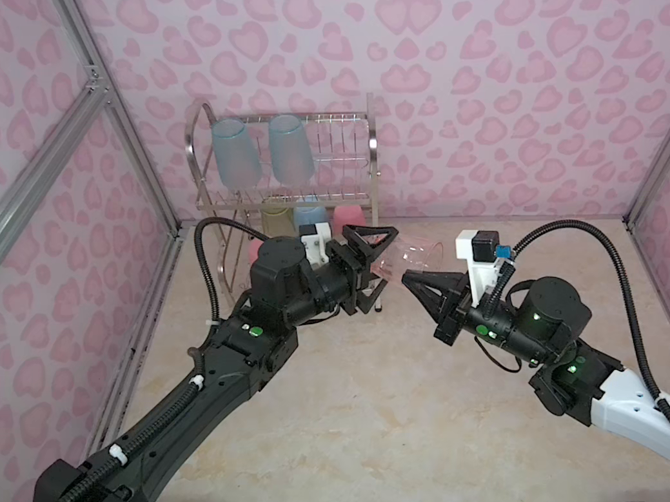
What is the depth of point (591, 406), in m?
0.542
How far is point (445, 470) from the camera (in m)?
0.848
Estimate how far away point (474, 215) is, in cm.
125.8
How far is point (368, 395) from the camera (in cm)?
93.4
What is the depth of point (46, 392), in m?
0.821
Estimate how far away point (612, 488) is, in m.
0.827
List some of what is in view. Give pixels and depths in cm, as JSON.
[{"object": "left aluminium frame beam", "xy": [95, 93], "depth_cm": 90.7}]
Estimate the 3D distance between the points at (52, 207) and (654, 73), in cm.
116.5
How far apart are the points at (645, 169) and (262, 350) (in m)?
1.036
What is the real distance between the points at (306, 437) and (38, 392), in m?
0.454
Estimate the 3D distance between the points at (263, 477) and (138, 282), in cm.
56.3
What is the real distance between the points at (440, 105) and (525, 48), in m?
0.197
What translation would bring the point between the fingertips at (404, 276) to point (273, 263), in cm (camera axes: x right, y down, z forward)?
-15.7, -1.7, -10.5
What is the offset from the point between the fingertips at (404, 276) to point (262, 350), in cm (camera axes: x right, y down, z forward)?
-16.8, 8.1, -11.4
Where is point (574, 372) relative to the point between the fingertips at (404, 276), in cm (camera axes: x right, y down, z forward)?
19.4, 11.0, -9.8
